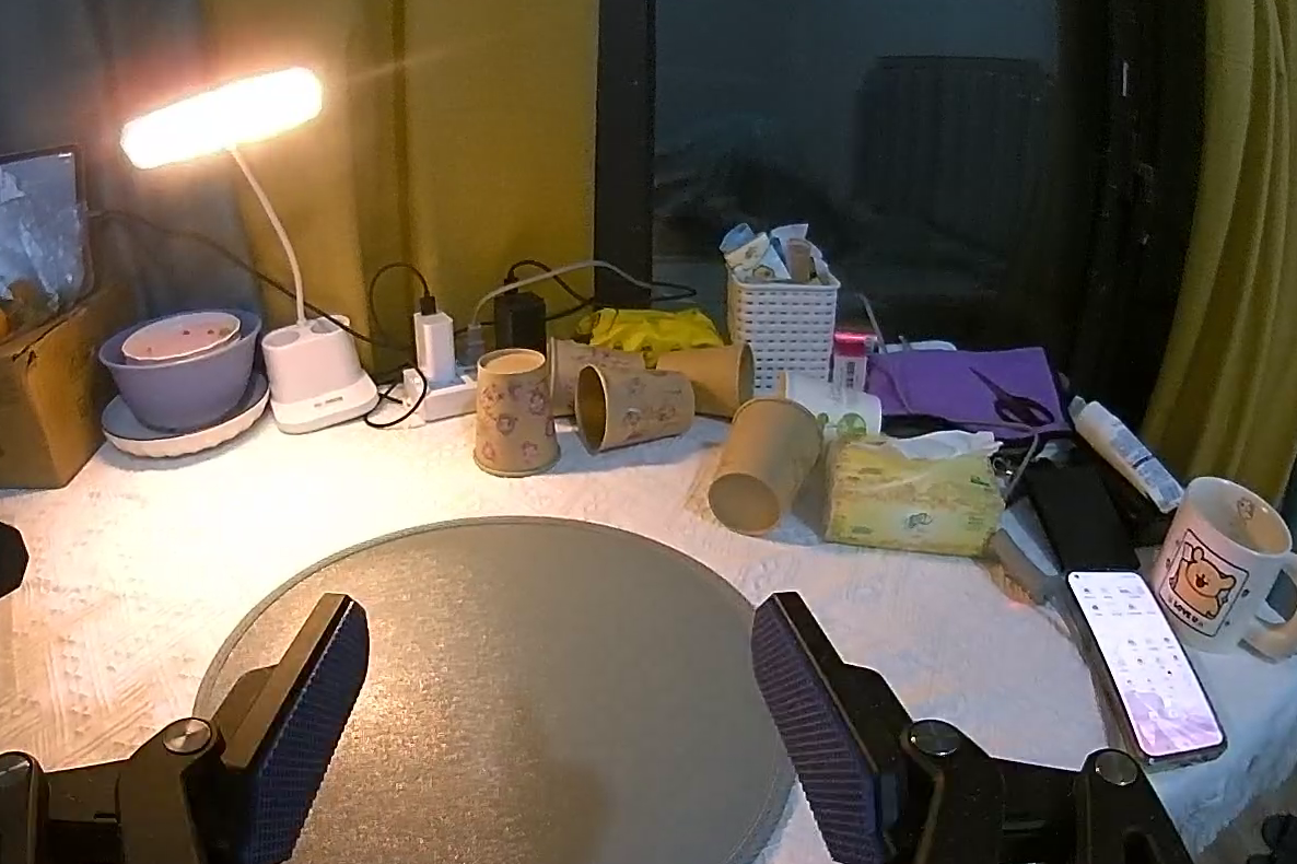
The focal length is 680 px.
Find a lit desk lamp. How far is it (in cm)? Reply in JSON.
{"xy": [225, 115], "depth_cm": 40.7}
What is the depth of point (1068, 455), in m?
0.448
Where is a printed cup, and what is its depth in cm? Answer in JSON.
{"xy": [515, 413], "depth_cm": 50.7}
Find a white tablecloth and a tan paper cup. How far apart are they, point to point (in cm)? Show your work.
White tablecloth: pixel (132, 583), depth ≈ 38.3 cm
Tan paper cup: pixel (763, 465), depth ≈ 42.3 cm
Difference in the image plane ≈ 43.1 cm
Depth difference = 42.3 − 38.3 = 4.0 cm
Total distance = √(difference in the image plane² + depth difference²) = √(43.1² + 4.0²) = 43.3 cm
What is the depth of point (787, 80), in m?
0.684
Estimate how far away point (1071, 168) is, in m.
0.830
